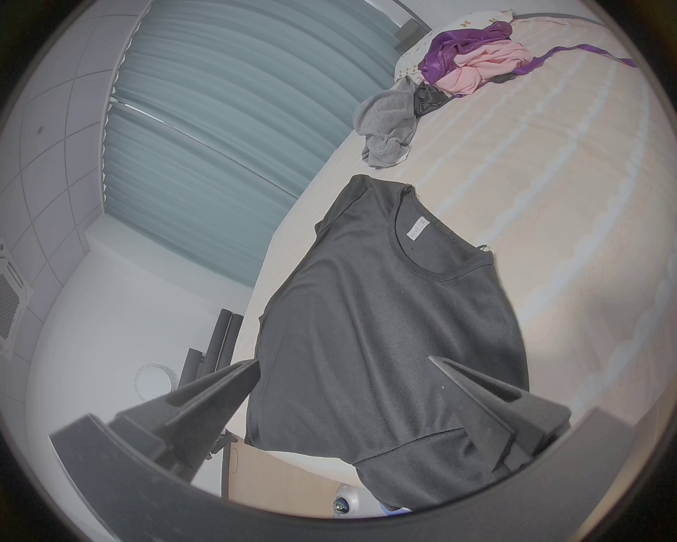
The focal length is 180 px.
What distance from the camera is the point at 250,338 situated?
665 millimetres

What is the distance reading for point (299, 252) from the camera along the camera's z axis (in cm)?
60.2

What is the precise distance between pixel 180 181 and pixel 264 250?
1.22 metres

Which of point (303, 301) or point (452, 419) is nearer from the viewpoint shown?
point (452, 419)

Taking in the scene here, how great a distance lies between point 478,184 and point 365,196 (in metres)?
0.23

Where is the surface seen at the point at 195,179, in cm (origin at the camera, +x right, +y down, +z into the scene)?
(-141.2, -90.9, 140.9)

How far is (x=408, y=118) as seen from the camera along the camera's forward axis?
34.0cm

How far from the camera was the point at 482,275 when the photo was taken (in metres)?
0.14

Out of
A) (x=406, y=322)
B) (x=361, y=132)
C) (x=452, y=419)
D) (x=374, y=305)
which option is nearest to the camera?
(x=452, y=419)

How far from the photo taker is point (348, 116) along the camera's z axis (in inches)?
46.31

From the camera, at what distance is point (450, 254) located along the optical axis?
6.71 inches

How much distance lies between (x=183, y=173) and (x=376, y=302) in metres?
2.17

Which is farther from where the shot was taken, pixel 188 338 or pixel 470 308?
pixel 188 338

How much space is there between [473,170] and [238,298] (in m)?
2.82

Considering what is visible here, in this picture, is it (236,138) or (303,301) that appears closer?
(303,301)

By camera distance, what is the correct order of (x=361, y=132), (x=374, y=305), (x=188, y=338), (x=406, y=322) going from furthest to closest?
1. (x=188, y=338)
2. (x=361, y=132)
3. (x=374, y=305)
4. (x=406, y=322)

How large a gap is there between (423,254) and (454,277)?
5.3 centimetres

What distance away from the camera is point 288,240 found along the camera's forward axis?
2.873ft

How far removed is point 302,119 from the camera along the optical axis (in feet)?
3.87

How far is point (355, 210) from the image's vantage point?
370mm

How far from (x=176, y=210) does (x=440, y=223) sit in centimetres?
248.8

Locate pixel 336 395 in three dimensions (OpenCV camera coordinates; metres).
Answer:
(-0.002, 0.157, 0.204)

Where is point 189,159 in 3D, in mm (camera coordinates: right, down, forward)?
(-1409, -1051, 1260)
